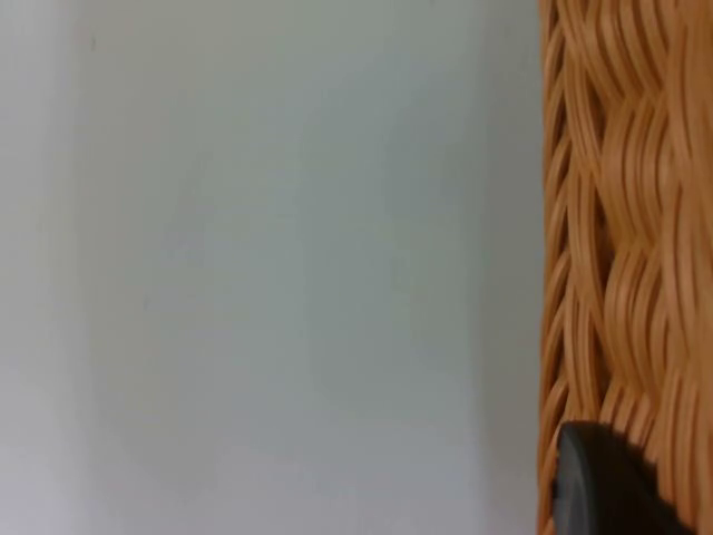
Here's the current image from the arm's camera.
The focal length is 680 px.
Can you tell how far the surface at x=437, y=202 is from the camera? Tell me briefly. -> Depth: 31.9 centimetres.
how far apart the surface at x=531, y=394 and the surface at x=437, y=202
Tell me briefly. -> 10.1 centimetres or so.
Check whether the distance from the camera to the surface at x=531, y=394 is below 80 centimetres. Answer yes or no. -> Yes.
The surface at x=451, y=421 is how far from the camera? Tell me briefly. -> About 30.9 centimetres.
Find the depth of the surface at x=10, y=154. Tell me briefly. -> Around 26.1 centimetres.
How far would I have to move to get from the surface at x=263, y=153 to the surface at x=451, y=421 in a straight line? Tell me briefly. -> Somewhere around 14.5 centimetres.
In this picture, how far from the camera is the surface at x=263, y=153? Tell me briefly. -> Close to 29.4 centimetres.
